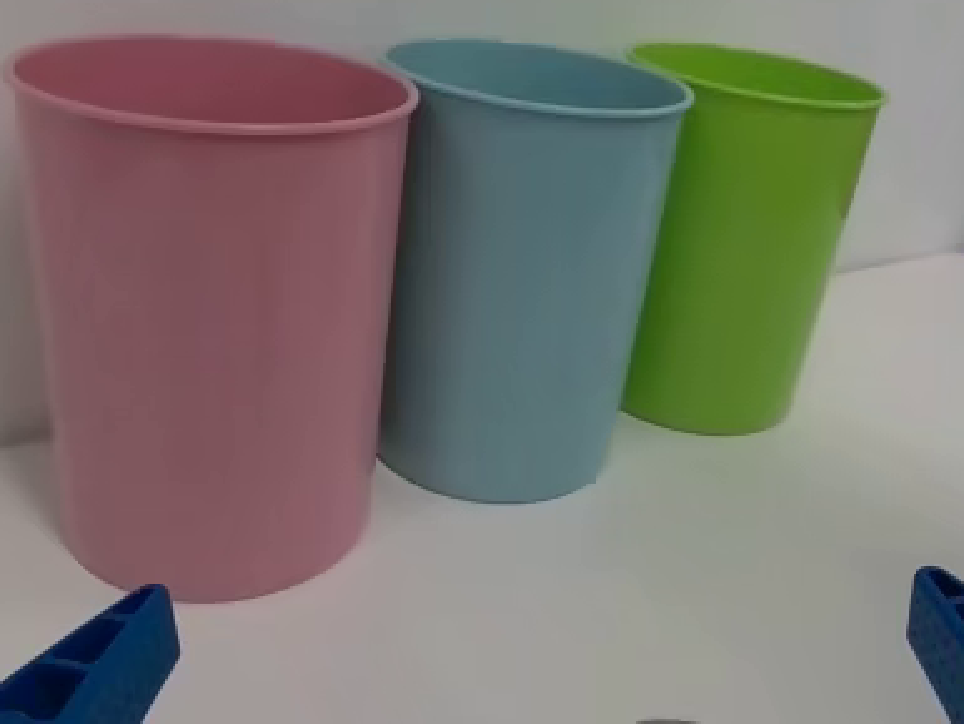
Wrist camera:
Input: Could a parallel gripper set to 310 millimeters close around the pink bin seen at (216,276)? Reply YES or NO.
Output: YES
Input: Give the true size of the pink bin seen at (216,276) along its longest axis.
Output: 263 millimeters
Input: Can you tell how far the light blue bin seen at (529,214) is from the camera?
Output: 467 millimeters
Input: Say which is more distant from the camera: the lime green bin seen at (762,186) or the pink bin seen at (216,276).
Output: The lime green bin
